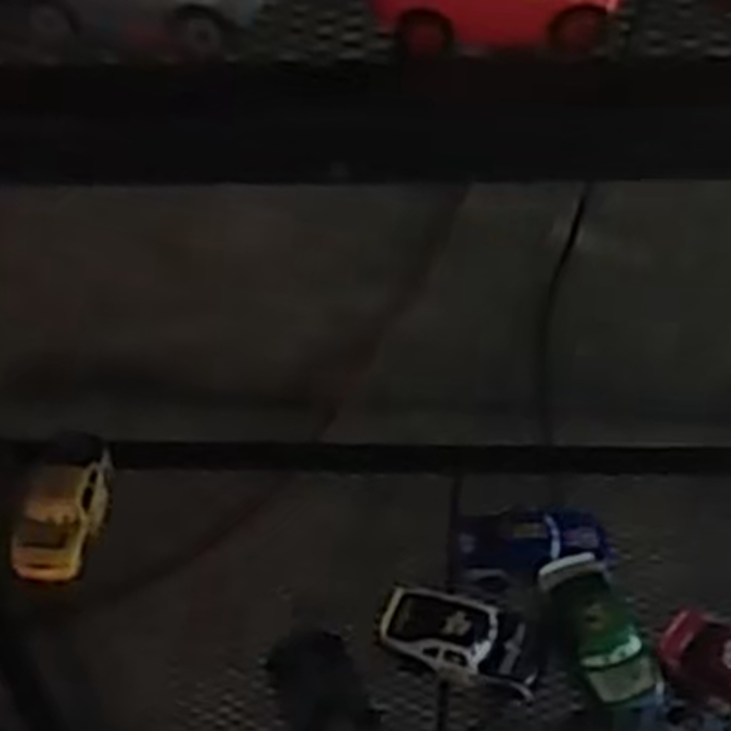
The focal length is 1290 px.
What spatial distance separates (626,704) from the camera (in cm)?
51.5

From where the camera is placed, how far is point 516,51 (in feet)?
0.862

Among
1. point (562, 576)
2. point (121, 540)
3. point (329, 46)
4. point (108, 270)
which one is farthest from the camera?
point (121, 540)

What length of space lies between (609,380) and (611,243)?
0.085 meters

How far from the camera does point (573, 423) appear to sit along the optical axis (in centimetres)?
66.1

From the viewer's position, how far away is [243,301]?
618mm

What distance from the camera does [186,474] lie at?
2.382 feet

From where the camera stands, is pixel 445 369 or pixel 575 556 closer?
pixel 575 556

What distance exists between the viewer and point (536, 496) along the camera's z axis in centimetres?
69.4

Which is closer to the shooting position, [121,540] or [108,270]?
[108,270]

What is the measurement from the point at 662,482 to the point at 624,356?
9.9cm

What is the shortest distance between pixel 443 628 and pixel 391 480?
17.2 centimetres

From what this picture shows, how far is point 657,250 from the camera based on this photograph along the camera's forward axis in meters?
0.579

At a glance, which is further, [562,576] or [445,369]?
[445,369]

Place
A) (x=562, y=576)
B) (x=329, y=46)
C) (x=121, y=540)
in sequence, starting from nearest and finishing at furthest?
(x=329, y=46), (x=562, y=576), (x=121, y=540)

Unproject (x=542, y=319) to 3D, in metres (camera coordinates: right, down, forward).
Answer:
(0.083, -0.021, 0.603)

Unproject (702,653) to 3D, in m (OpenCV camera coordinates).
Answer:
(0.141, 0.120, 0.526)

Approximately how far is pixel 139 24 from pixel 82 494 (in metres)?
0.371

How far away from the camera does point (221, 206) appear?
58.8 centimetres

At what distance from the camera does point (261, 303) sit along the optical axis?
0.618 metres

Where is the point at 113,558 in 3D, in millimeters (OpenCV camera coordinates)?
(-151, 116, 772)

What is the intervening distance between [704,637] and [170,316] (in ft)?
0.962

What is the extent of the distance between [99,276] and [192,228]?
0.057 metres
